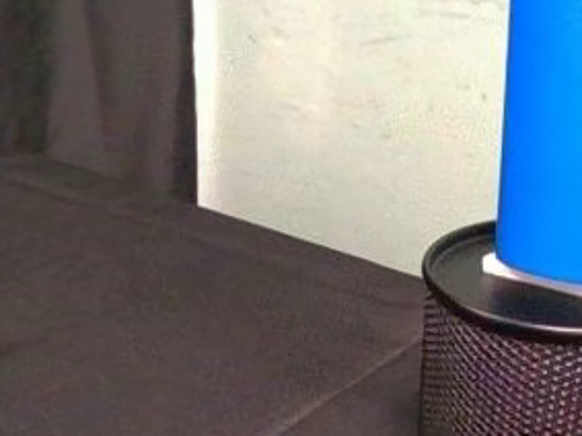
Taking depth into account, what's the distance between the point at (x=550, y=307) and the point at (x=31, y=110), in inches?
That's roughly 29 inches.
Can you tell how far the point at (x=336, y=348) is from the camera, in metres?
0.41 metres from the camera.
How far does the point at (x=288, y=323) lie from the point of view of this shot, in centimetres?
The depth is 44 centimetres.
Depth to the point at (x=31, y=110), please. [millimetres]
Close to 877 millimetres.
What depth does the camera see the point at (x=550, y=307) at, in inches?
9 inches from the camera.
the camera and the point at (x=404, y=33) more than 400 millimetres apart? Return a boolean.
true
